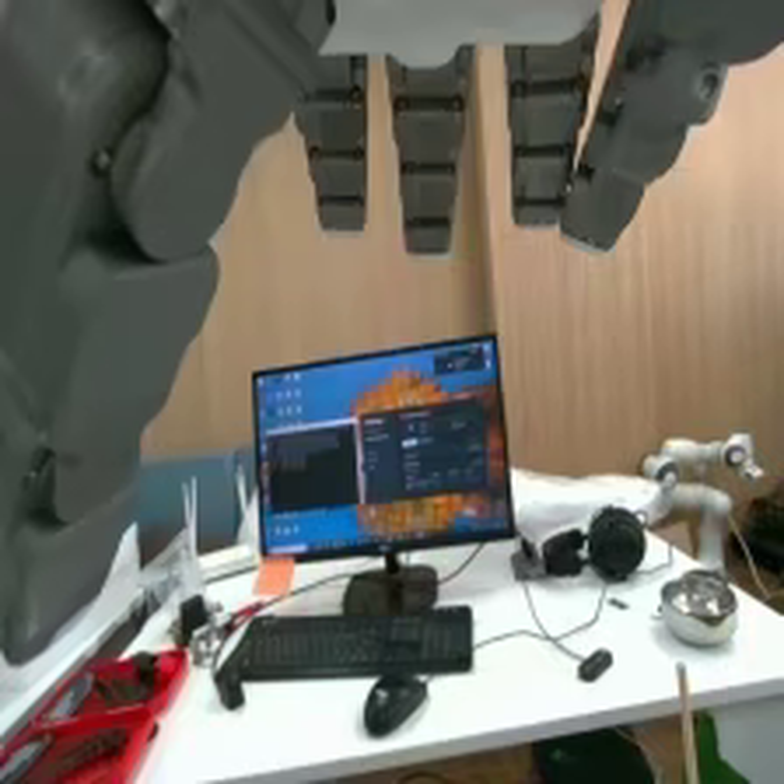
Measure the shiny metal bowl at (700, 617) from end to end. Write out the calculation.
Real span ≈ 11.4 cm
Edges: (700, 572), (700, 645)
Apparent span = 645 - 572 = 73 px
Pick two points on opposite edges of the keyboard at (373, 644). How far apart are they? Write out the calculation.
Real span ≈ 43.7 cm
Edges: (231, 652), (469, 639)
Apparent span = √((469 - 231)² + (652 - 639)²) = 238 px
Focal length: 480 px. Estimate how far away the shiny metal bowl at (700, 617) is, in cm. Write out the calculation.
Distance = focal length × real span / apparent span = 480 × 11.4 / 73 = 75.0 cm
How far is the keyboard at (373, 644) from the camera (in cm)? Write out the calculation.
Distance = focal length × real span / apparent span = 480 × 43.7 / 238 = 88.1 cm
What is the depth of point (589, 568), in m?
1.02
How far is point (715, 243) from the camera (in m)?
2.64
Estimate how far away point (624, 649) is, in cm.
76.4
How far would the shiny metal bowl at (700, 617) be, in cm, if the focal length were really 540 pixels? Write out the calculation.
Distance = focal length × real span / apparent span = 540 × 11.4 / 73 = 84.3 cm
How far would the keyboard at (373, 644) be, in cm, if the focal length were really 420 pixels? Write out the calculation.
Distance = focal length × real span / apparent span = 420 × 43.7 / 238 = 77.1 cm
